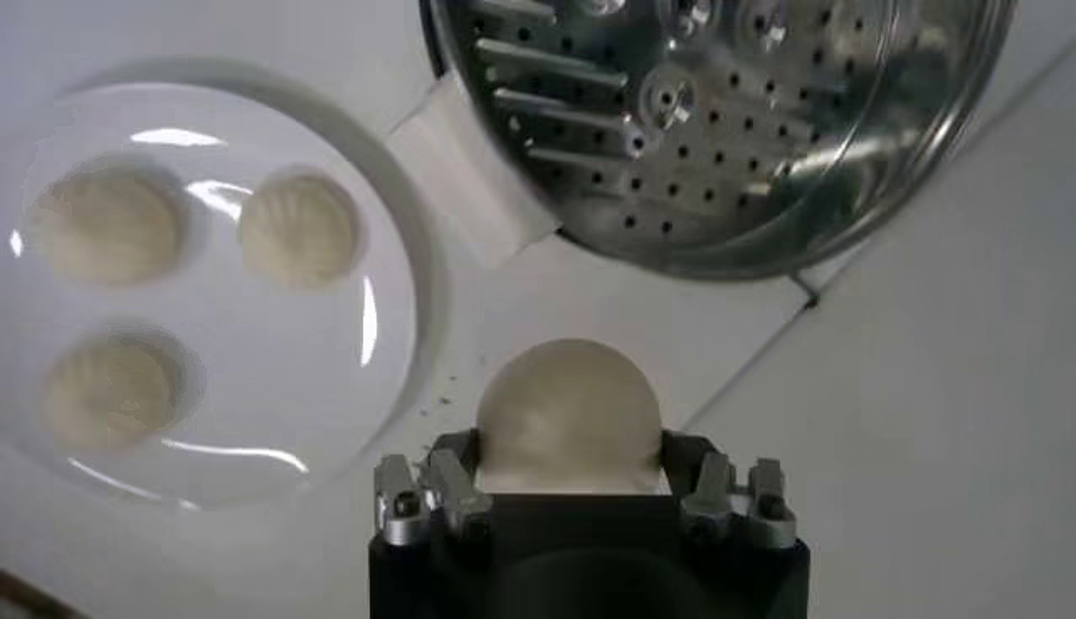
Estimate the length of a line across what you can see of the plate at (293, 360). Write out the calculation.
Real size ≈ 32.3 cm
Edge pixels: (207, 89), (207, 507)
Apparent size = 507 − 89 = 418 px
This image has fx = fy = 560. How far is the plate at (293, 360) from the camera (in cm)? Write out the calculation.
Distance from the camera = focal length × real size ÷ apparent size = 560 × 32.3 ÷ 418 = 43.3 cm
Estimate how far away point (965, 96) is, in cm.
29.0
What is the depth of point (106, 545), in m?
0.449
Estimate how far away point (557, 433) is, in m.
0.225
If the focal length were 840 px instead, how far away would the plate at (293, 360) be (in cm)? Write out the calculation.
Distance from the camera = focal length × real size ÷ apparent size = 840 × 32.3 ÷ 418 = 64.9 cm
